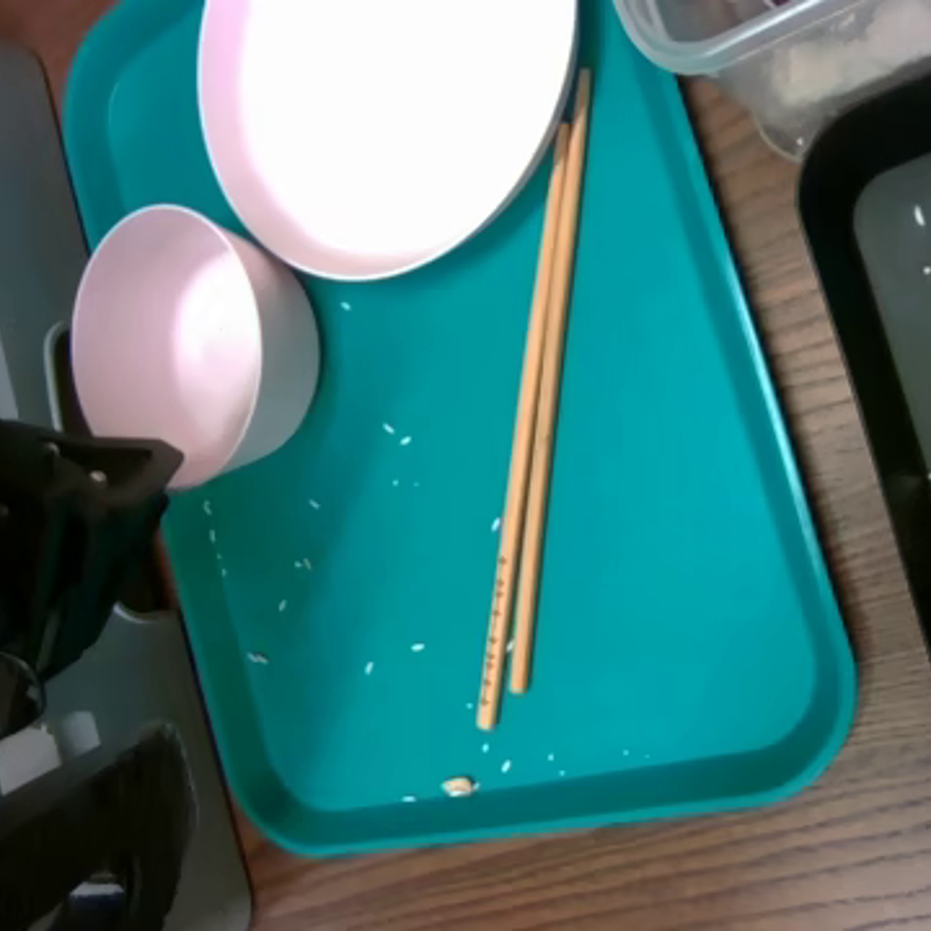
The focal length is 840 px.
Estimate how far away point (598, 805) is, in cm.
32.0
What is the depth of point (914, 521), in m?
0.27
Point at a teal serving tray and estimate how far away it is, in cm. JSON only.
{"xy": [684, 712], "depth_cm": 31.3}
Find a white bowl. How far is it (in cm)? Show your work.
Pixel: (195, 334)
Endpoints: (83, 278), (297, 423)
Size in pixels = sqrt((297 - 83)^2 + (423 - 278)^2) = 258 px
True size ≈ 11.9 cm
Depth = focal length * true size / size in pixels = 840 * 11.9 / 258 = 38.7 cm
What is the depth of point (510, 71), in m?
0.32
